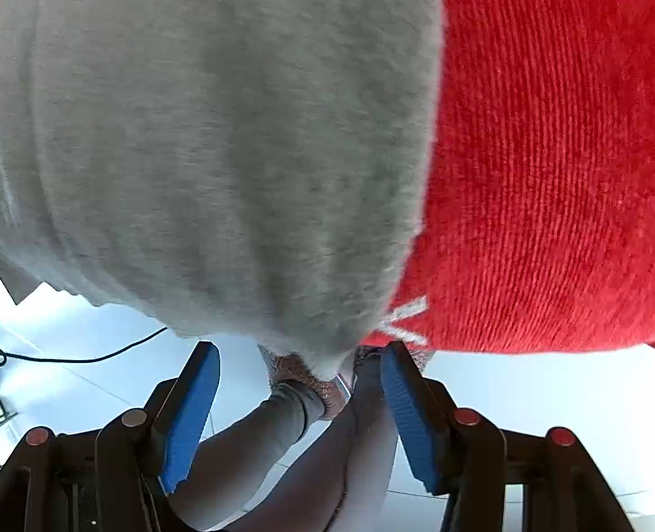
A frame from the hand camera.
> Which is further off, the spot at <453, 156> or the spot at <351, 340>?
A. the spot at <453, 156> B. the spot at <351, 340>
B
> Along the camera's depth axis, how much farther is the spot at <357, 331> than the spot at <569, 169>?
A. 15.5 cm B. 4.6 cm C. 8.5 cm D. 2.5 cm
B
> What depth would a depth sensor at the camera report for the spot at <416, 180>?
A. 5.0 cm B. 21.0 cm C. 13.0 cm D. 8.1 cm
D
